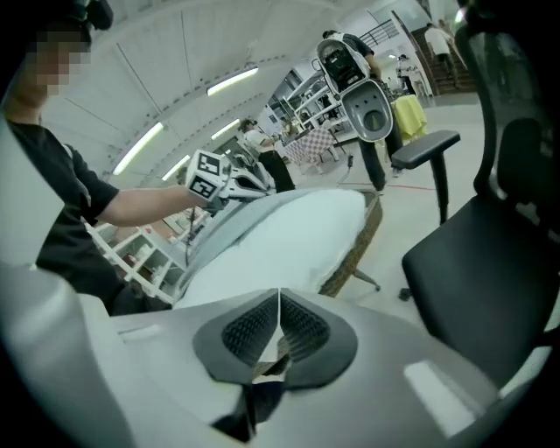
Could you estimate how far pixel <376, 269> is from the camera? Answer in a sentence.
Pixel <376, 269> sits 72.0 cm from the camera.
Which one is closer to the lens, pixel <346, 159> or pixel <342, 332>, in this image? Answer in a sentence.
From the camera's viewpoint, the closer of pixel <346, 159> and pixel <342, 332> is pixel <342, 332>.
Could you estimate how far pixel <398, 240> is from the camera? Answer in a sentence.
From where the picture was taken, pixel <398, 240> is about 74.2 cm away.
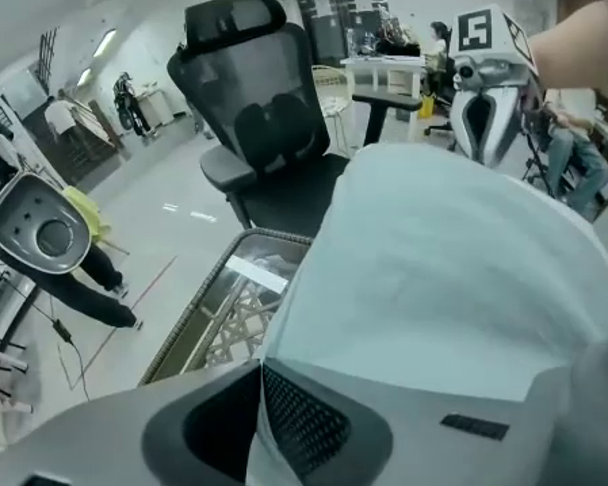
Could you estimate how far pixel <191, 168> is from the camera? Answer in a sentence.
Pixel <191, 168> sits 214.2 cm from the camera.
Which one is closer to the lens, pixel <257, 337> or pixel <436, 142>, in this image? Answer in a sentence.
From the camera's viewpoint, the closer of pixel <257, 337> and pixel <436, 142> is pixel <257, 337>.
Could you estimate how far pixel <169, 111> is from the camera? Answer in a sentence.
From where the picture was taken, pixel <169, 111> is about 332.4 cm away.
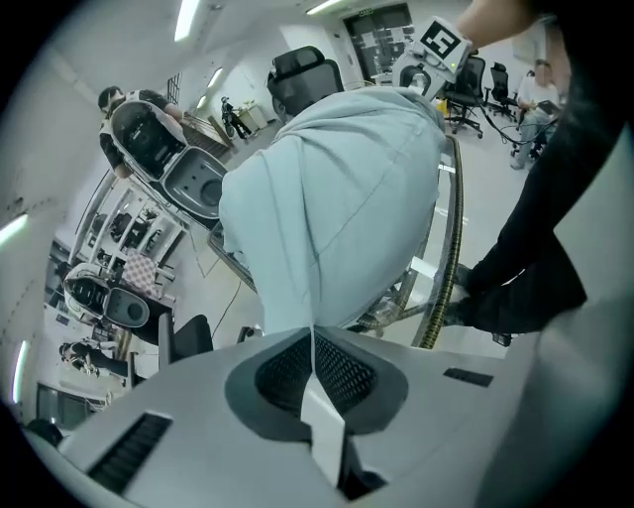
Could you estimate how far pixel <186, 302> is from the camera? Answer in a sentence.
Pixel <186, 302> sits 144.2 cm from the camera.
Which one is closer to the lens, pixel <190, 229> or pixel <270, 136>, in this image? Answer in a sentence.
From the camera's viewpoint, the closer of pixel <190, 229> and pixel <270, 136> is pixel <190, 229>.
Could you estimate how far pixel <192, 270> is from the camera? Answer in a sentence.
From where the picture was taken, pixel <192, 270> is about 169.2 cm away.
